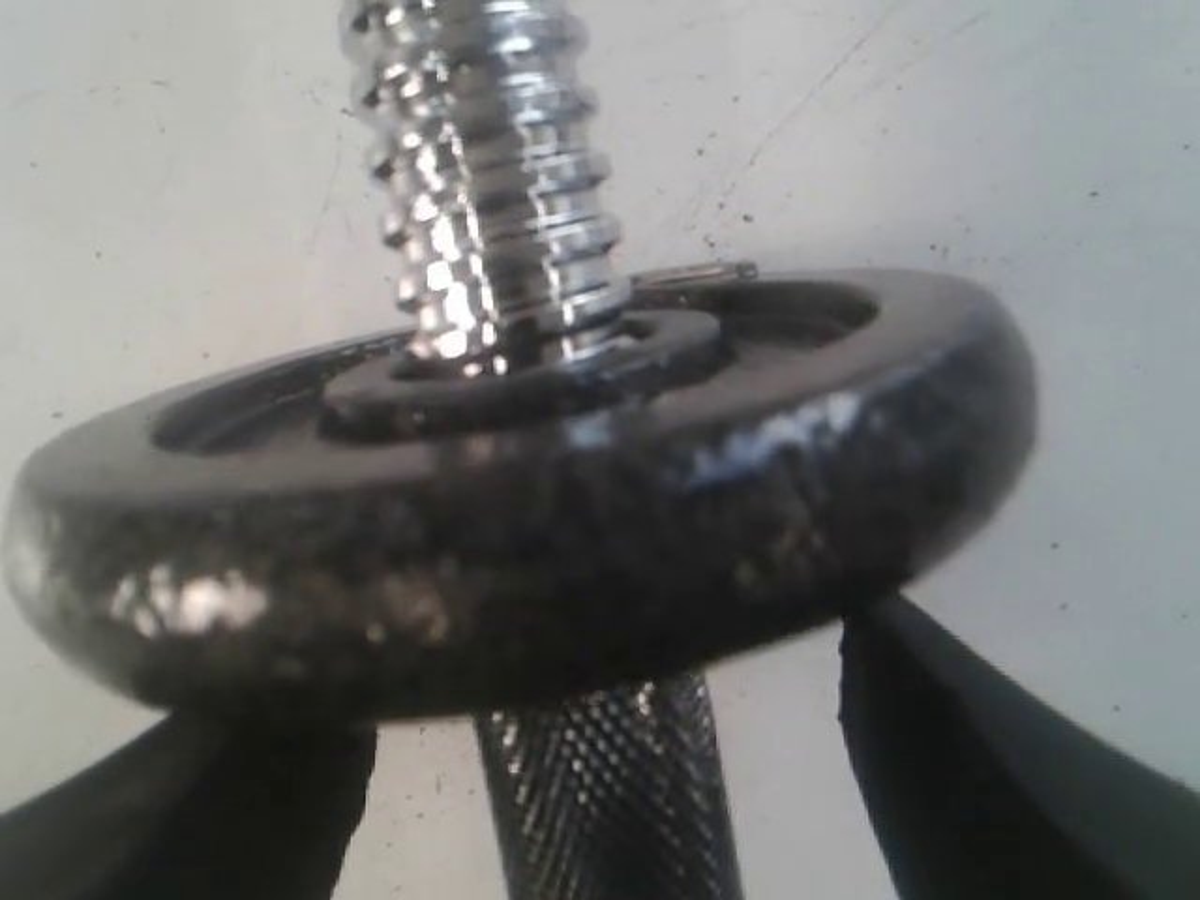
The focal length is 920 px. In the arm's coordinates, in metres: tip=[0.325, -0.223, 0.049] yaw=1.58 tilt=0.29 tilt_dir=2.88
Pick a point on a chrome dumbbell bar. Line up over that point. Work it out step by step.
Chrome dumbbell bar: pixel (600, 786)
Where the gripper would land: (609, 654)
Gap right in the image: about -0.003 m
Gap up in the image: about -0.002 m
Image right, in the arm's axes = (cos(yaw), sin(yaw)) = (cos(1.58), sin(1.58)) = (-0.009, 1.000)
Image up, in the arm's axes = (-sin(yaw), cos(yaw)) = (-1.000, -0.009)
Move = gap right * image right + gap up * image up = -0.003 * (-0.009, 1.000) + (-0.002) * (-1.000, -0.009) = (0.002, -0.003) m
Goal = tip + move = (0.325, -0.223) + (0.002, -0.003) = (0.327, -0.226) m
Distance to move = sqrt(0.002^2 + (-0.003)^2) = 0.004 m
Lined up to begin with (within 0.02 m)? 0.004 < 0.02, so yes
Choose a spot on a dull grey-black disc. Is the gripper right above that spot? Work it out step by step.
Dull grey-black disc: pixel (524, 542)
Where the gripper would land: (609, 654)
Gap right in the image: about -0.011 m
Gap up in the image: about 0.031 m
Image right, in the arm's axes = (cos(yaw), sin(yaw)) = (cos(1.58), sin(1.58)) = (-0.009, 1.000)
Image up, in the arm's axes = (-sin(yaw), cos(yaw)) = (-1.000, -0.009)
Move = gap right * image right + gap up * image up = -0.011 * (-0.009, 1.000) + 0.031 * (-1.000, -0.009) = (-0.031, -0.011) m
Goal = tip + move = (0.325, -0.223) + (-0.031, -0.011) = (0.294, -0.234) m
Distance to move = sqrt((-0.031)^2 + (-0.011)^2) = 0.033 m
Lined up (within 0.02 m)? 0.033 >= 0.02, so no
